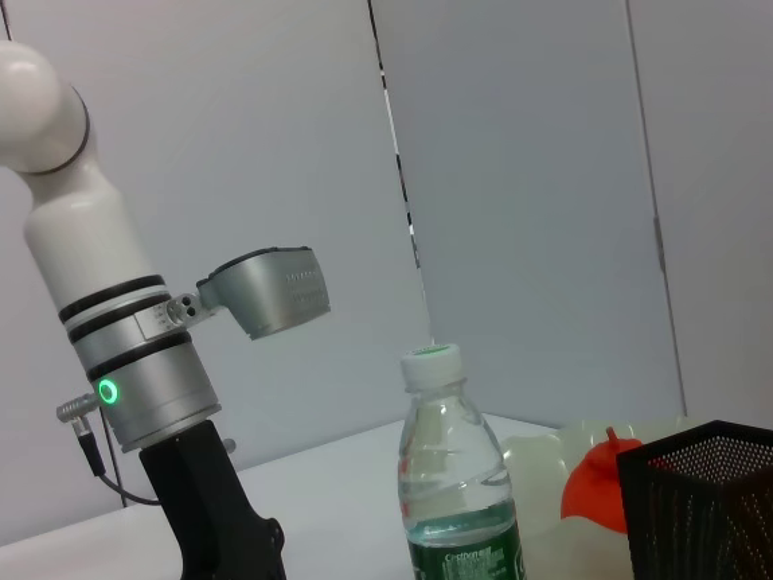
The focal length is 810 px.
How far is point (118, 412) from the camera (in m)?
0.412
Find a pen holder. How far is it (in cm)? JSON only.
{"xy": [717, 538], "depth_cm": 36.3}
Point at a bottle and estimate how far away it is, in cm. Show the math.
Location: (461, 525)
Edges: (401, 509), (513, 490)
Size in pixels = √((513 − 401)² + (509 − 490)²) = 114 px
Physical size ≈ 5.9 cm
Depth = focal length × physical size ÷ size in pixels = 810 × 5.9 ÷ 114 = 41.9 cm
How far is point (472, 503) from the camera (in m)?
0.412
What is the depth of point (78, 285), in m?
0.410
